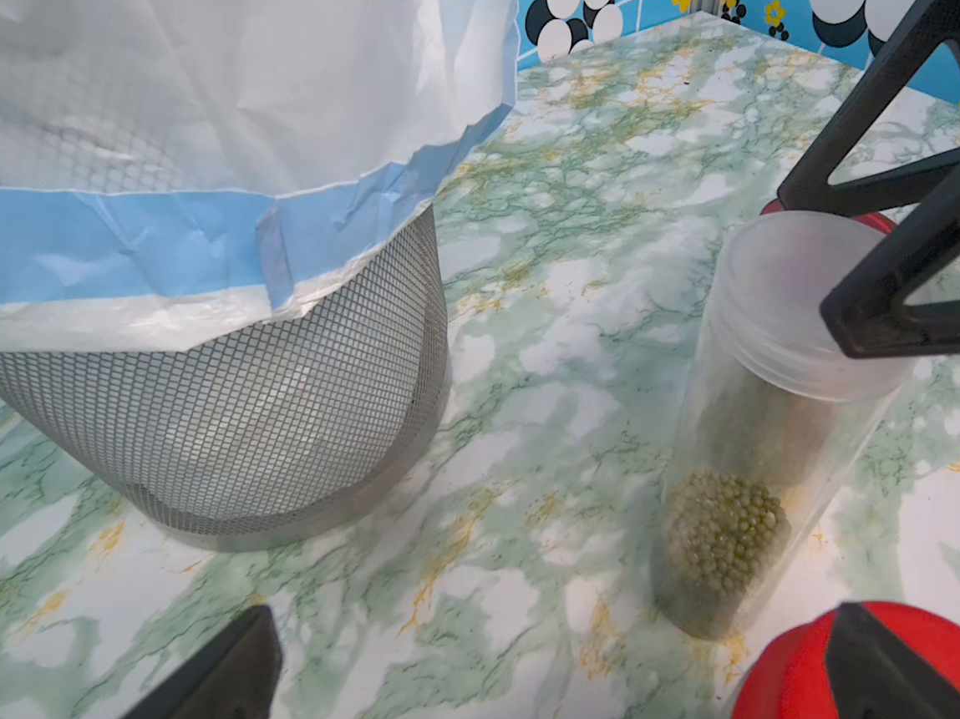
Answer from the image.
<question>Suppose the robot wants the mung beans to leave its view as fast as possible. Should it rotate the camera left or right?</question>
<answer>left</answer>
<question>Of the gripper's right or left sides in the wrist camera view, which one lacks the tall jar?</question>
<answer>left</answer>
